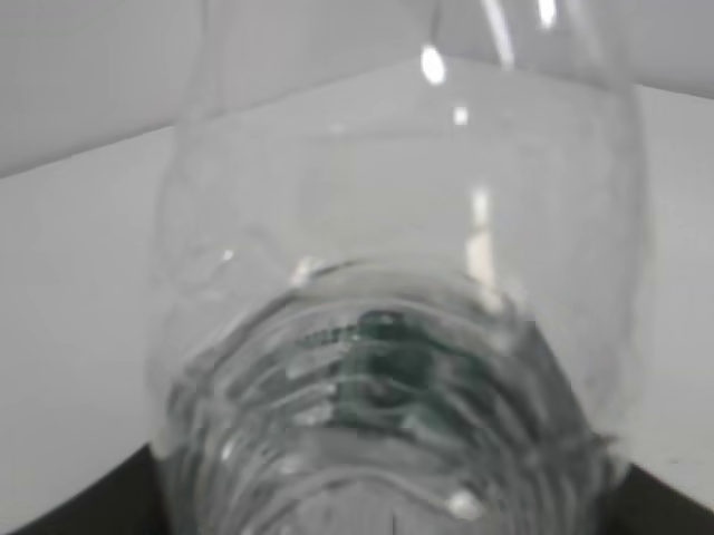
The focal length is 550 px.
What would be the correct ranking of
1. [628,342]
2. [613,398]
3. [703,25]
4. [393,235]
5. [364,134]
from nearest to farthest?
1. [613,398]
2. [628,342]
3. [393,235]
4. [364,134]
5. [703,25]

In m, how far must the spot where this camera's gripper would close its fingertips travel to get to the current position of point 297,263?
0.162

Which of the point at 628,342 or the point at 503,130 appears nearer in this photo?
the point at 628,342

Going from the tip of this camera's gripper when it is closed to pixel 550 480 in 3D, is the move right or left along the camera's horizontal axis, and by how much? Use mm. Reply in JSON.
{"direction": "right", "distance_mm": 31}

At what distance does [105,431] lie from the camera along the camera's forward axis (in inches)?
7.64

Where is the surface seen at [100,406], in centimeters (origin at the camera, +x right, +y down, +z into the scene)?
(-9.4, 5.8, 20.4)

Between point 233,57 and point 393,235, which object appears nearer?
point 393,235

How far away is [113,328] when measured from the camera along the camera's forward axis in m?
0.240

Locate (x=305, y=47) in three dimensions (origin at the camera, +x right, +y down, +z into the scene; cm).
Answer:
(-4.4, -17.1, 46.5)

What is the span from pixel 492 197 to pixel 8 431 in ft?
0.924

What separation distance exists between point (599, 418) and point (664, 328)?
0.077 m

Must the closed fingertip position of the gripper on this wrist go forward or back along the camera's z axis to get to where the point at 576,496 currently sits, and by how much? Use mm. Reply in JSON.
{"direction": "back", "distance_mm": 34}

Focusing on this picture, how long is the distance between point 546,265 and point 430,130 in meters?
0.187

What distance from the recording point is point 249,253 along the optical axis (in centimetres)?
28.2

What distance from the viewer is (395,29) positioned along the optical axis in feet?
1.717

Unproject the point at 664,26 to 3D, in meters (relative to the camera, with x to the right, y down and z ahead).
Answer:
(0.301, -0.218, 0.542)

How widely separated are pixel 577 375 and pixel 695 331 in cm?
7.5

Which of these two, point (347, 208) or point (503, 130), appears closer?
point (347, 208)

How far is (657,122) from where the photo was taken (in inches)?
19.87

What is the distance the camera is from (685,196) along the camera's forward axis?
37.6 cm

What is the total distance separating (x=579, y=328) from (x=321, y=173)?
0.190 meters

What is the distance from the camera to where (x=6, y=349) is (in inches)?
8.92

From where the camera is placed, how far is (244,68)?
436mm

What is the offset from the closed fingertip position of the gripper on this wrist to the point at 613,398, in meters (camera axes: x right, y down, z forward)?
(0.097, 0.023, 0.096)

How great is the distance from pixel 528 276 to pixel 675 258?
0.311ft

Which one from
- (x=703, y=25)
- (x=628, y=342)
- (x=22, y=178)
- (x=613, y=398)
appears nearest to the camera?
(x=613, y=398)

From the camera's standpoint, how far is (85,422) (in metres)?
0.197
